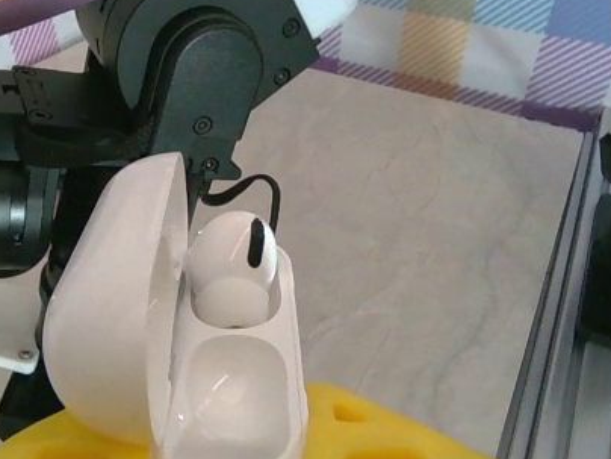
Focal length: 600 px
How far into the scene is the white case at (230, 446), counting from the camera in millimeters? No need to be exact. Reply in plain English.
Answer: The camera sees the white case at (230, 446) at a depth of 72 millimeters.
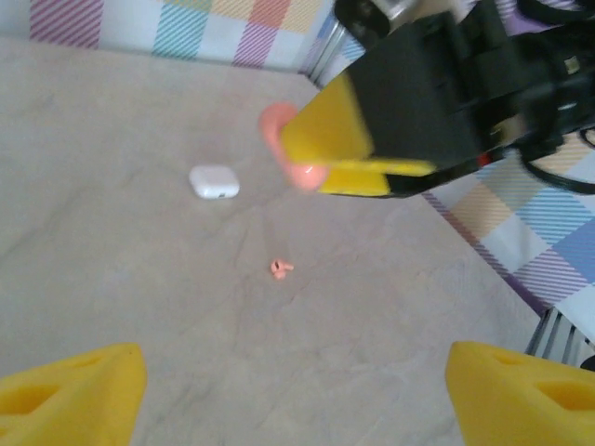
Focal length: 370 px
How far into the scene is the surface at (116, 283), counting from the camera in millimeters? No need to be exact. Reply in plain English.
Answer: The camera sees the surface at (116, 283) at a depth of 315 millimeters.
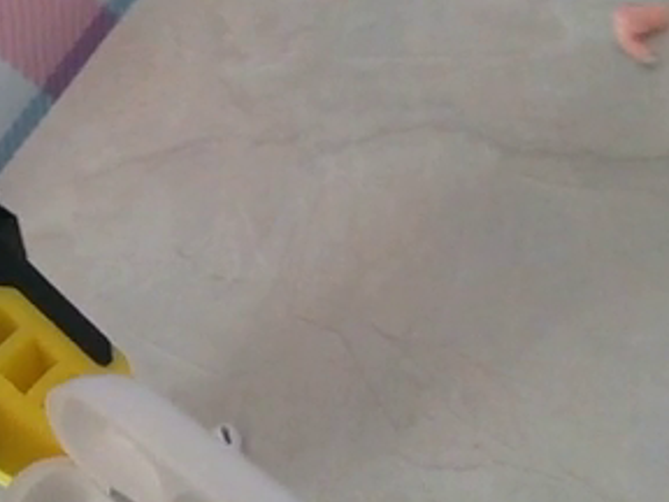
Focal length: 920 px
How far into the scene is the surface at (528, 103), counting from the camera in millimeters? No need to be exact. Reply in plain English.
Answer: The camera sees the surface at (528, 103) at a depth of 458 millimeters.
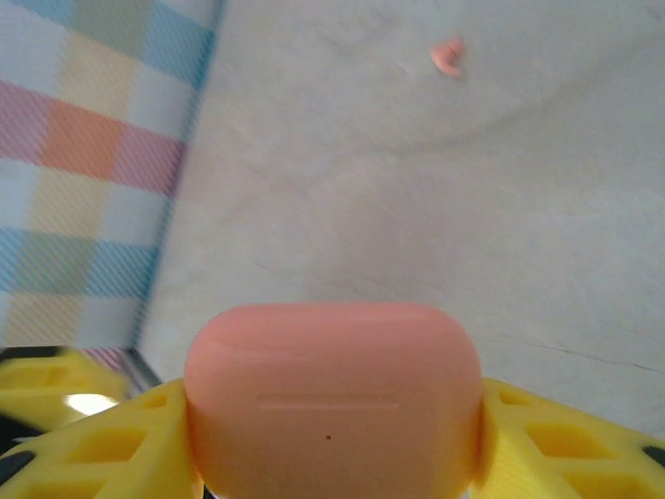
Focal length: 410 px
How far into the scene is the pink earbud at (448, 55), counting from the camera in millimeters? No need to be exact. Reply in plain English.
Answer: The camera sees the pink earbud at (448, 55) at a depth of 304 millimeters.
